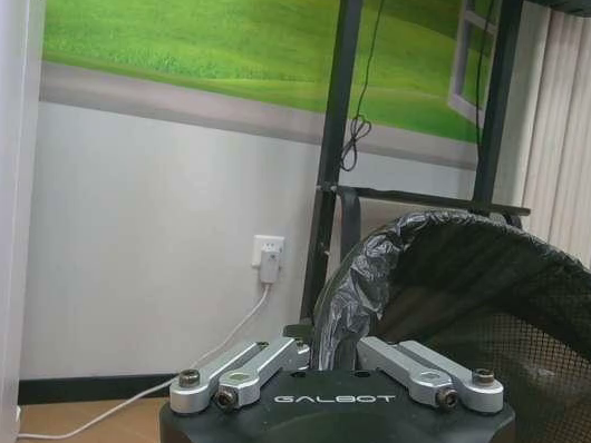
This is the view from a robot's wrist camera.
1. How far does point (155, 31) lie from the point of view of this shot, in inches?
40.1in
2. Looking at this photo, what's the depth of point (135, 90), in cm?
101.6cm
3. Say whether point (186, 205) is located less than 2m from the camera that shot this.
yes
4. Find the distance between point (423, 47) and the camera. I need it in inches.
50.5in
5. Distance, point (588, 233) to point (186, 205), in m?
1.265m
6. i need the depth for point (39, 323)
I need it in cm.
99.5cm
